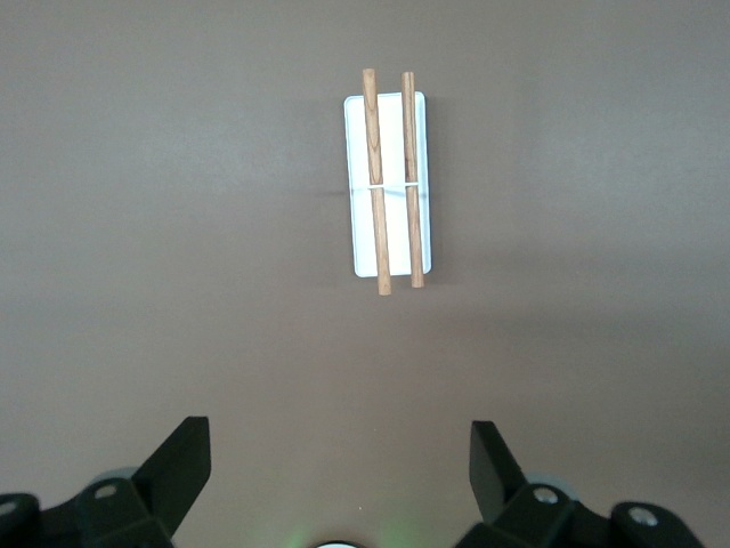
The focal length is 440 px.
**Question:** Checking: how far is the point at (363, 470) from my camera right now?
**Answer:** around 678 mm

**Question:** Estimate the camera's range to the point at (160, 281).
**Answer:** around 635 mm

**Question:** Depth estimate for the point at (389, 114), please.
**Answer:** around 581 mm

**Question:** Estimate depth: the point at (540, 429).
**Answer:** around 658 mm

**Question:** Out of the point at (434, 121) and the point at (306, 492), which one is the farther away?
**Answer:** the point at (306, 492)

**Question:** What is the direct line distance between the point at (160, 281) and the point at (540, 429)?
**Answer:** around 600 mm

**Question:** What depth would a depth sensor at the camera report for the point at (9, 207)?
**Answer:** around 621 mm

**Question:** What's the spatial distance between the point at (434, 121) and the point at (9, 207)?
**Answer:** around 606 mm

